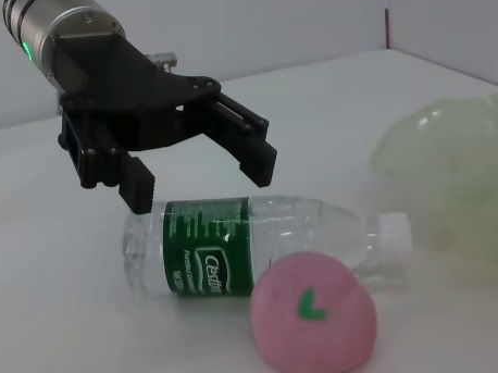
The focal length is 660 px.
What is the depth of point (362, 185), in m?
0.546
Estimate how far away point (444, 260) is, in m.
0.429
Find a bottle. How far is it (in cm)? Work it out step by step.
Location: (195, 248)
Edge pixels: (124, 253), (410, 236)
Apparent size = √((410 − 124)² + (253 − 236)²) = 287 px
Physical size ≈ 17.4 cm
Depth = focal length × physical size / apparent size = 660 × 17.4 / 287 = 40.0 cm
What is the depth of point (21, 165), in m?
0.707
